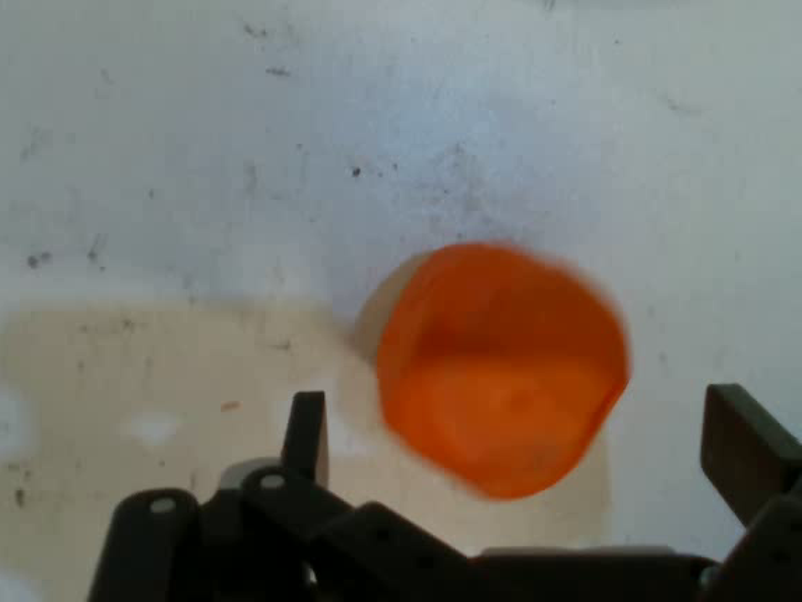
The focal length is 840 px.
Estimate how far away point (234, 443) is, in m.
0.250
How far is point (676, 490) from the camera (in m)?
0.262
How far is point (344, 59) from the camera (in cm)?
24.6
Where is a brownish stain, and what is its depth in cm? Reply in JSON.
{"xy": [147, 394], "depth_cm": 24.7}
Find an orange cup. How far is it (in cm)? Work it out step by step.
Pixel: (502, 369)
Endpoints: (395, 303), (598, 427)
Span in pixels = √((598 − 395)² + (427 − 303)²) = 238 px
Physical span ≈ 6.5 cm
Depth = focal length × physical span / span in pixels = 840 × 6.5 / 238 = 22.9 cm
